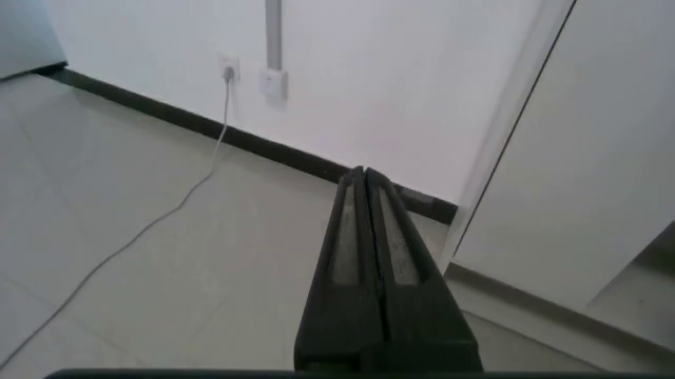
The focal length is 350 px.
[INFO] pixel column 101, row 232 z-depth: 0.68 m
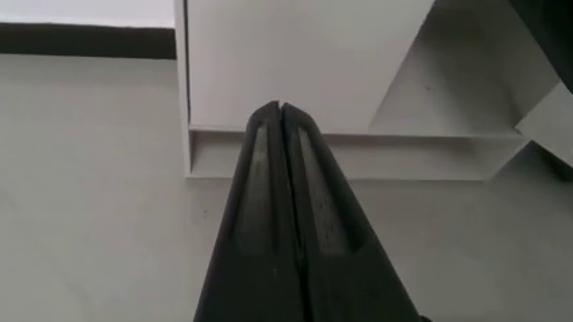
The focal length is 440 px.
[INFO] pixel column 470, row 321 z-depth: 0.53 m
